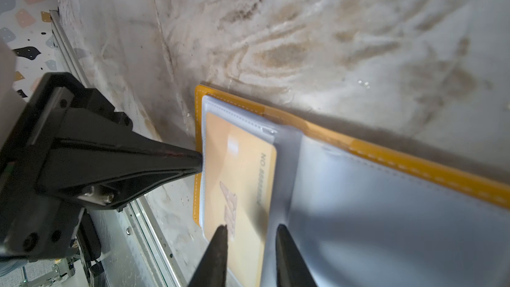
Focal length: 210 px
Report the horizontal and vertical correction that brings the gripper in line with the beige-gold card. Roughly is fine.
=> 4 mm left, 25 mm up
How far forward until the jaws are level with the beige-gold card? Roughly is fine.
=> approximately 21 mm
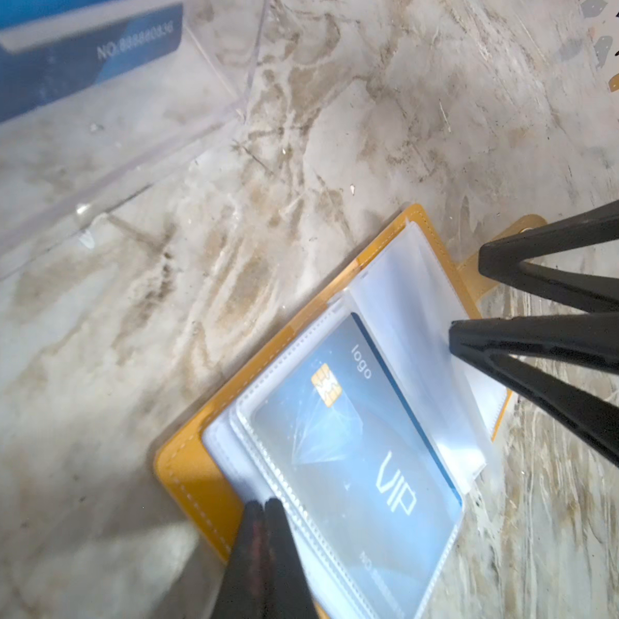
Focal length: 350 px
Report the horizontal and vertical correction that brings the gripper in line with the blue credit card at pixel (336, 430). Roughly is fine.
=> 24 mm right, 11 mm up
How far forward until the jaws are level with the blue credit card at pixel (336, 430)? Roughly is fine.
=> approximately 22 mm
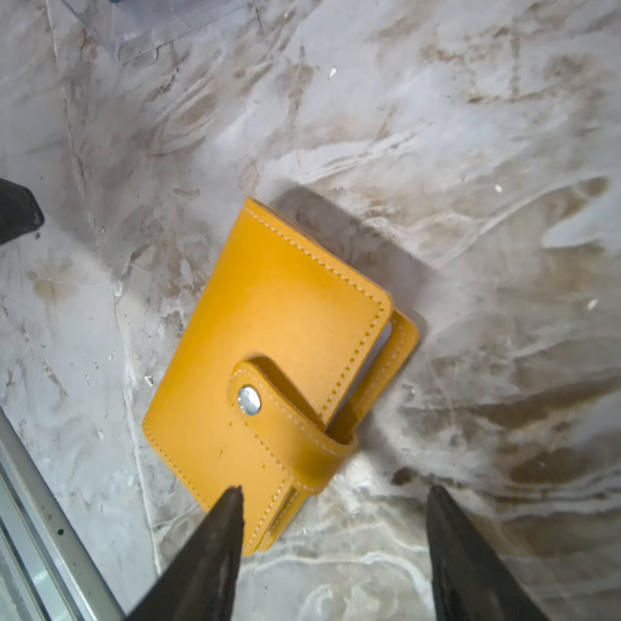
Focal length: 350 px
Report the horizontal and vertical correction that brings the gripper in line with the yellow leather wallet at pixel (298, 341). Roughly is fine.
=> 10 mm left, 28 mm up
How far forward until the jaws are level with the yellow leather wallet? Roughly is fine.
=> approximately 34 mm
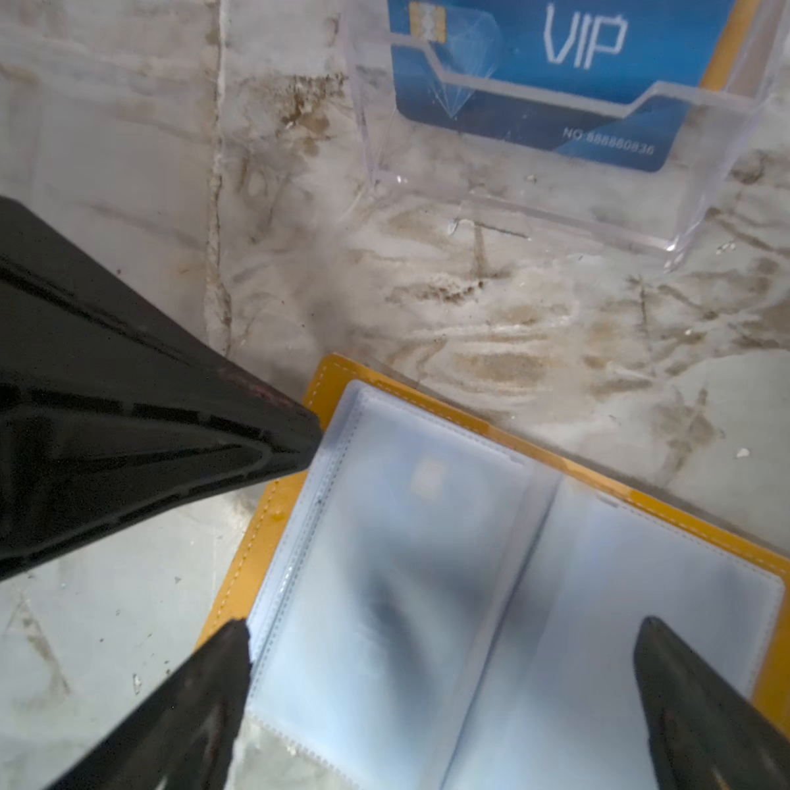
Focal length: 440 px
Report the horizontal and vertical correction that brings the gripper in line with the blue VIP card. Roughly is fine.
=> 39 mm right, 110 mm up
How far forward until the jaws are level with the blue VIP card? Roughly is fine.
=> approximately 78 mm
